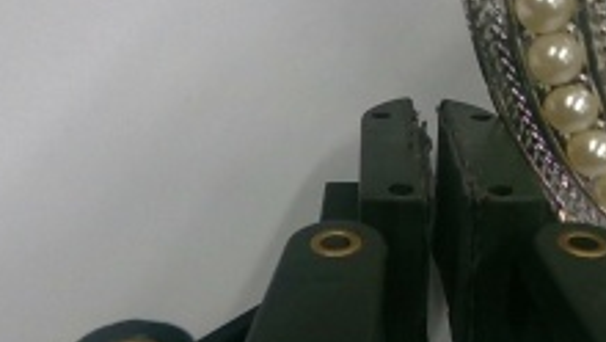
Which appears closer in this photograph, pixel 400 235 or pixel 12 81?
pixel 400 235

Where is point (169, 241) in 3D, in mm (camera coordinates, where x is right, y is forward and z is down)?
(-23, 111, 13)

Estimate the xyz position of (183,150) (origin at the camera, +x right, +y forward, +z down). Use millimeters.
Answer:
(-22, 120, -4)

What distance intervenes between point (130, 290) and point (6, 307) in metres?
0.02

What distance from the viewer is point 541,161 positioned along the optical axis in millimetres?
92

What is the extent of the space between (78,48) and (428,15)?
7.5 centimetres

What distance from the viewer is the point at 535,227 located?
2.99 inches

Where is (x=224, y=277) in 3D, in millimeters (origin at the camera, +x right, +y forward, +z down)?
(-13, 108, 19)

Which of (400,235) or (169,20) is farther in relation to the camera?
(169,20)

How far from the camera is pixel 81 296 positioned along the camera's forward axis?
108mm

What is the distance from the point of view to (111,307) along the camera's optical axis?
10.6cm

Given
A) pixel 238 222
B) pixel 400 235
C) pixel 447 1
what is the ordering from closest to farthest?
1. pixel 400 235
2. pixel 238 222
3. pixel 447 1

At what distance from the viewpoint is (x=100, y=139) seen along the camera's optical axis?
12.2cm

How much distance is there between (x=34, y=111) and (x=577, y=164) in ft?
0.34

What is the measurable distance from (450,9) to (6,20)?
0.10 meters

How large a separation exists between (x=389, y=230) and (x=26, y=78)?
8.7 cm

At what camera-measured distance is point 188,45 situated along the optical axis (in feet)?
0.43

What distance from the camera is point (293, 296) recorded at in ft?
0.22

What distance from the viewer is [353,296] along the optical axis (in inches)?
2.57

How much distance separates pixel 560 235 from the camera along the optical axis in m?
0.07

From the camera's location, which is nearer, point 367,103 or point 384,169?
point 384,169

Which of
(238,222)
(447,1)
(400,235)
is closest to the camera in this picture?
(400,235)
